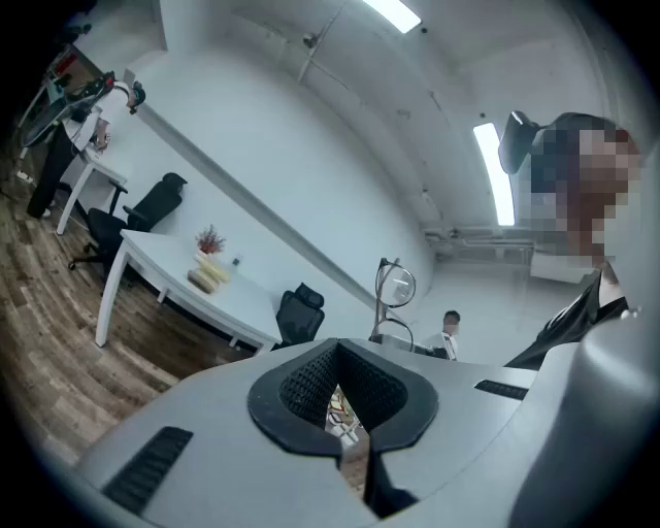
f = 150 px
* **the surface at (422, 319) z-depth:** 2.6m.
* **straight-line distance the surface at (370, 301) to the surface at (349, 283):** 0.5m.
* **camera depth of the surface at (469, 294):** 2.2m.
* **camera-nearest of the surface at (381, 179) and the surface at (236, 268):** The surface at (236, 268).
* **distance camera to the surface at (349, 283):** 2.2m.
